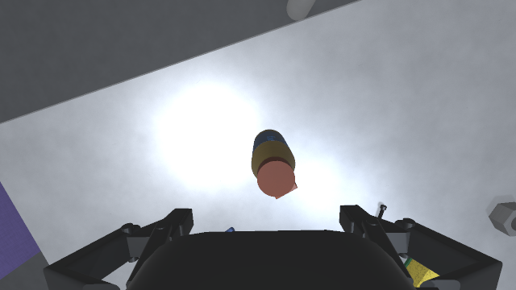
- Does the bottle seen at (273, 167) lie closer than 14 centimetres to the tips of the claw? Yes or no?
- Yes.
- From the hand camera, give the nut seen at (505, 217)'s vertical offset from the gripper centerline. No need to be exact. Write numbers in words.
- Down by ten centimetres.
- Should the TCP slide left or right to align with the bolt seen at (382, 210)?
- Right.
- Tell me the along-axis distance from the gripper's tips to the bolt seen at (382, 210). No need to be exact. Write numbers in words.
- Eighteen centimetres.
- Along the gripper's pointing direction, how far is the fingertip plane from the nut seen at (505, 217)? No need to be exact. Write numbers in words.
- Seventeen centimetres.
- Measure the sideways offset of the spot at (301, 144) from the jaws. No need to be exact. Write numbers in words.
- Right by five centimetres.
